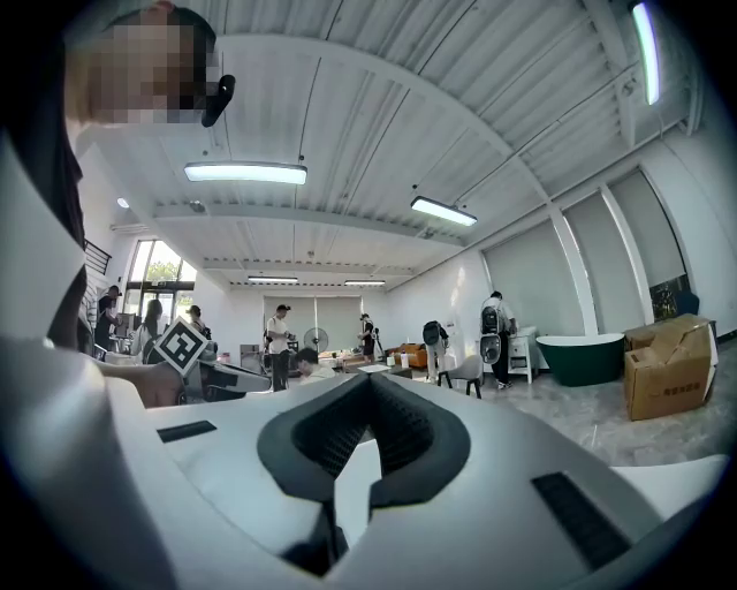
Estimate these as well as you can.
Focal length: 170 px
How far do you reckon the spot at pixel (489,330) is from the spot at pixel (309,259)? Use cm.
about 388.7 cm
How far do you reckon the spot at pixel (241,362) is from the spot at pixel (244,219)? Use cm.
about 439.6 cm
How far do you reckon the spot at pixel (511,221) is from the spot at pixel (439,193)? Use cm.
about 166.4 cm
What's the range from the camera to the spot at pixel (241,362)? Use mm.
about 4284 mm
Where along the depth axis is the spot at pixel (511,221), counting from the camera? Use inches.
about 100.5 in
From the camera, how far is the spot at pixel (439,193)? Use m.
about 2.226 m
